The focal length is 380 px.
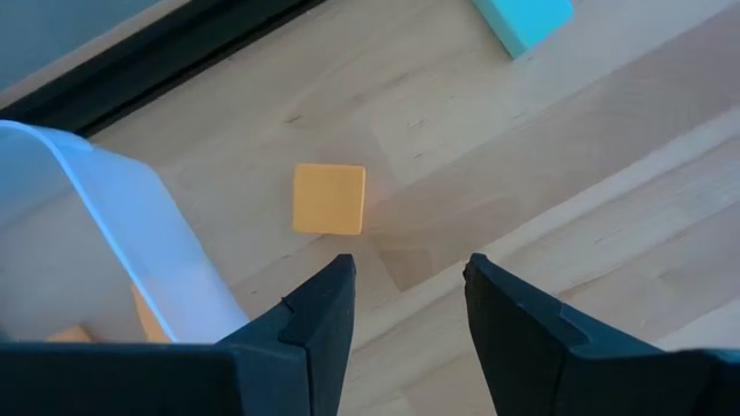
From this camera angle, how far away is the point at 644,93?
19.3 cm

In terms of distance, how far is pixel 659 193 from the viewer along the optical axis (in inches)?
7.75

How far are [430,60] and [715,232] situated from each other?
17.9 centimetres

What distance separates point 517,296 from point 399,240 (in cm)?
11.4

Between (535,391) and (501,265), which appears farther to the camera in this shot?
(501,265)

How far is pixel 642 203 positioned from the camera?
19.7cm

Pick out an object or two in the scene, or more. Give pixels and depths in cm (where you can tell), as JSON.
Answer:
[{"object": "small orange wooden cube", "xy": [327, 199], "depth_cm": 16.1}, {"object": "clear plastic bin", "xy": [116, 250]}]

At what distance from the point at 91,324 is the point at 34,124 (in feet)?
0.326

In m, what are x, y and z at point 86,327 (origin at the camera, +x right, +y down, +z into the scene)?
(-0.145, 0.058, 0.187)

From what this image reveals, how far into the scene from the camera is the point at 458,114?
7.45 inches

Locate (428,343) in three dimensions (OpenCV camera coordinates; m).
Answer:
(0.029, 0.069, 0.195)

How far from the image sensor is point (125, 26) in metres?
0.176

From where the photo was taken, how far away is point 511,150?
7.54 inches

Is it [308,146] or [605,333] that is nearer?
[605,333]

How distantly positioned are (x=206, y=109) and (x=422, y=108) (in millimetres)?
107

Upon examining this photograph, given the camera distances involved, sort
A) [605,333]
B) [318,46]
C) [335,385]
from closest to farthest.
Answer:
[605,333] → [335,385] → [318,46]

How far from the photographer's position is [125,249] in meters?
0.126

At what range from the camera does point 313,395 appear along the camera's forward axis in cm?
6.6
